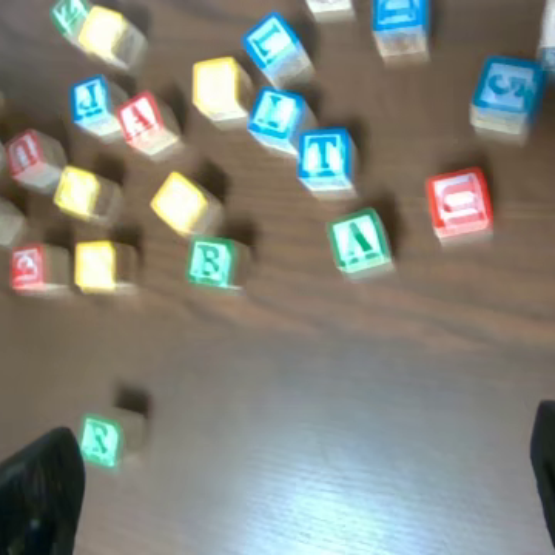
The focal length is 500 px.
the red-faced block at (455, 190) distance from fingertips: 8.5 inches.
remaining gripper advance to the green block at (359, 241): 7.8 inches.
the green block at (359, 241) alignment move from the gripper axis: 1.5 inches to the right; 1.2 inches down.
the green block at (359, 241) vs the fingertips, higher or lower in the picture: Higher.
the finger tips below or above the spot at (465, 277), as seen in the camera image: Below.
